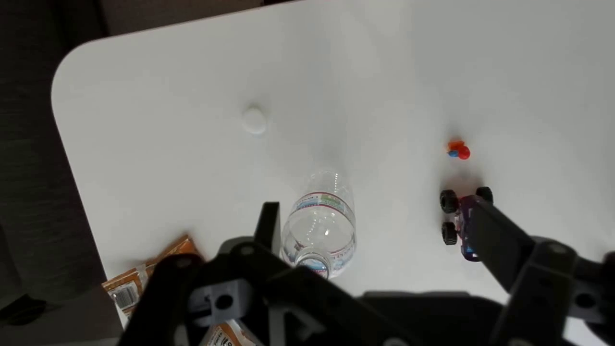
Looking at point x=29, y=203 and point x=302, y=72, the one further back is point x=29, y=203.
The estimated depth of the small white cap near x=254, y=120 from the camera is 41.7 centimetres.
Point x=208, y=92 is at a depth of 41.7 centimetres.
From the small white cap near x=254, y=120 to point x=246, y=301 it is 32.2 centimetres.
Looking at point x=146, y=248 and point x=246, y=301, the one further back is point x=146, y=248.
The real-world distance between point x=146, y=248 and point x=29, y=203 is approximately 51.8 centimetres.
